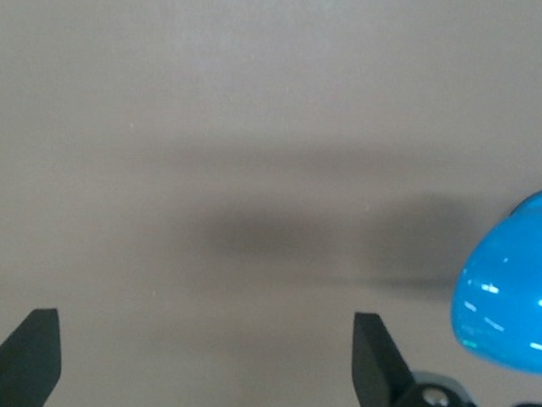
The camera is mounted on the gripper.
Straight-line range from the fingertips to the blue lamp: 0.235 metres.
